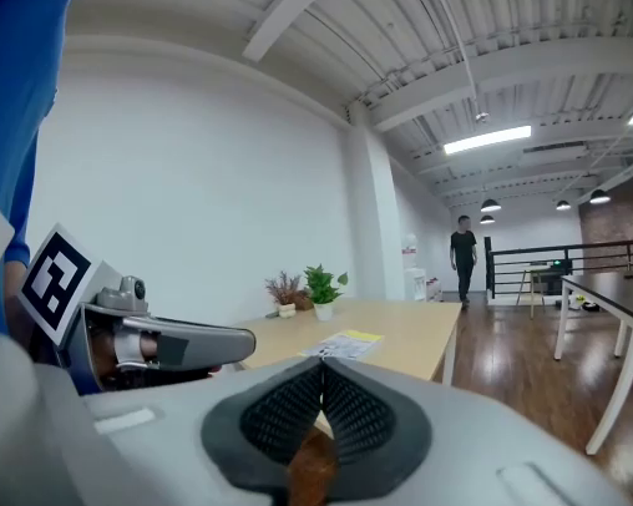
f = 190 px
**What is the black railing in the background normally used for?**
It is normally used to keep people from falling over an edge.

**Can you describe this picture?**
A gripper with black ridged fingers is in front of a light wooden table holding plants and a printed magazine or booklet, with another gripper bearing a black and white marker on the left and a person in dark clothes walking in the background of a white-walled room.

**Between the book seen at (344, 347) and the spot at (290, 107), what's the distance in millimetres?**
1907 mm

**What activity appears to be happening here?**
Someone seems to be using hand-held grippers near a table, though it isn't clear what they're about to pick up.

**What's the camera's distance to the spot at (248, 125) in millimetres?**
I'd say 1195 mm.

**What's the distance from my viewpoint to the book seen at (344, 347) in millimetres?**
Maybe 577 mm.

